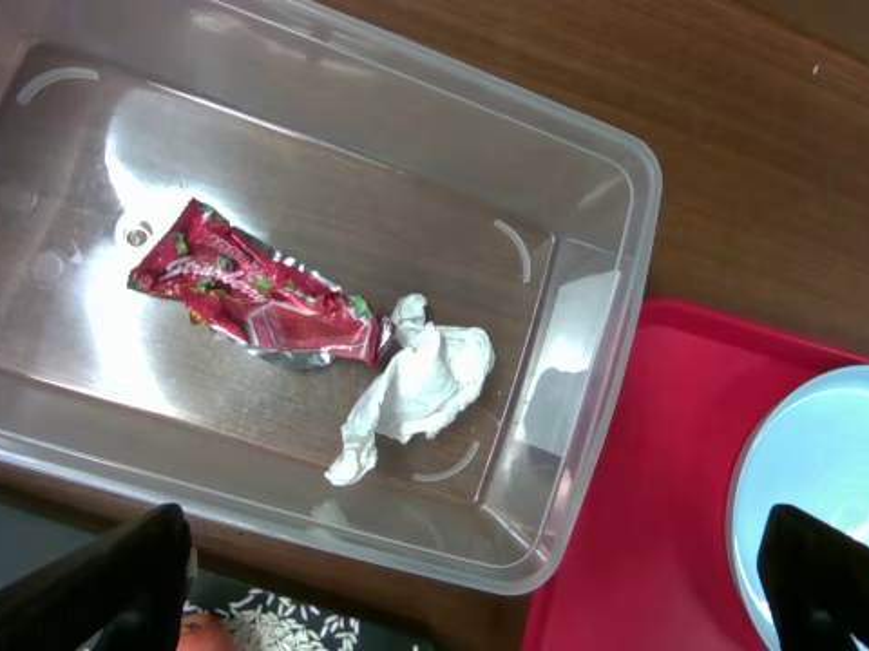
For horizontal centring in the photo, must the red snack wrapper travel left or right?
A. right
B. left
A. right
To end up at the white tissue, should the pale blue plate at pixel (868, 452) be nudged left or right?
A. left
B. right
A. left
Choose up or down. In the frame, which way is the pale blue plate at pixel (868, 452) from the red snack wrapper?
A. up
B. down
B. down
